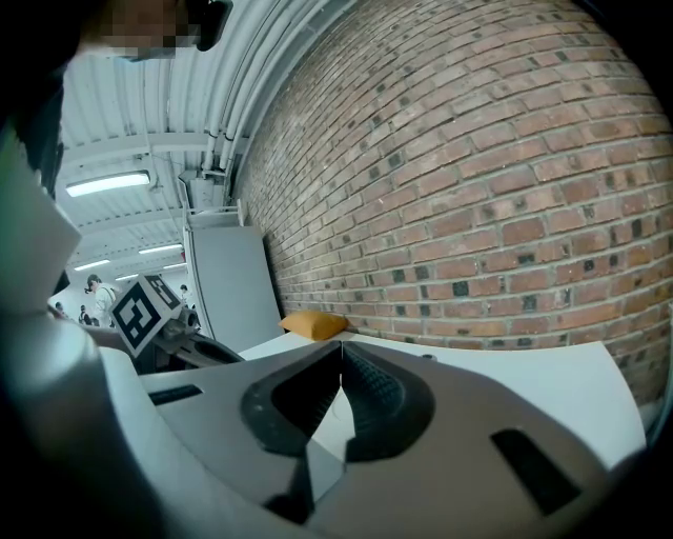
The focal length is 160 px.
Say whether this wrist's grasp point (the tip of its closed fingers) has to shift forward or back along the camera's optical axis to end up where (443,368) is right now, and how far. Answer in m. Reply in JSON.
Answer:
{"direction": "back", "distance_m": 0.041}

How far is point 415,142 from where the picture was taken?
36.3 centimetres

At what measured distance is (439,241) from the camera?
1.273 feet

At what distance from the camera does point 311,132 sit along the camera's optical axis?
65.6 cm

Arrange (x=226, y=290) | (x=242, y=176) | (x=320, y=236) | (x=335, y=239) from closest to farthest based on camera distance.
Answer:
(x=335, y=239)
(x=320, y=236)
(x=226, y=290)
(x=242, y=176)

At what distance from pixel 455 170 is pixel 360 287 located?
50.1 cm

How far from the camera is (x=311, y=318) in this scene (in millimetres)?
677

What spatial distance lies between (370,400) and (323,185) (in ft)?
2.449

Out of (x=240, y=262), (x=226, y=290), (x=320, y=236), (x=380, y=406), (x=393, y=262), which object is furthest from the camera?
(x=240, y=262)

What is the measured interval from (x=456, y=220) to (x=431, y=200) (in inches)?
3.42

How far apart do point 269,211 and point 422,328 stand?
1.222m

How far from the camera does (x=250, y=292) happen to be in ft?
3.432

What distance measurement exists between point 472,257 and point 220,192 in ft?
9.659

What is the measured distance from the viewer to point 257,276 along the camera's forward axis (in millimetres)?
1097

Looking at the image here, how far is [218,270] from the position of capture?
911 millimetres

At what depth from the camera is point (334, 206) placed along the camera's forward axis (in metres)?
0.641

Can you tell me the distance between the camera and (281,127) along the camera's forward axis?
0.857 m

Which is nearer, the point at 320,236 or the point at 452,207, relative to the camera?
the point at 452,207

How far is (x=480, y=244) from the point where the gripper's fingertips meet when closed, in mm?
425

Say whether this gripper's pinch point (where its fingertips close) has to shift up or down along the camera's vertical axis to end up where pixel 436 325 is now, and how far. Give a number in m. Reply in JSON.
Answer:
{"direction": "down", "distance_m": 0.127}

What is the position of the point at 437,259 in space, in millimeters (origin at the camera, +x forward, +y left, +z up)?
(398, -275, 21)

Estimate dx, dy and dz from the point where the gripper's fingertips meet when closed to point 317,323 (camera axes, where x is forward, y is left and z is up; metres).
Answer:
(0.530, 0.083, -0.183)

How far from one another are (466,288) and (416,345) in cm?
23.9

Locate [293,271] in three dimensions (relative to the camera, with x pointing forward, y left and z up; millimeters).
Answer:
(1007, 289, -26)

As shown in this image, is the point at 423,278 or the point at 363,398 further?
the point at 423,278

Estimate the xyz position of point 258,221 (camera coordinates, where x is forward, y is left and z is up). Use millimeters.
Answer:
(1379, 759, 429)

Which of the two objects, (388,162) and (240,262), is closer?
(388,162)
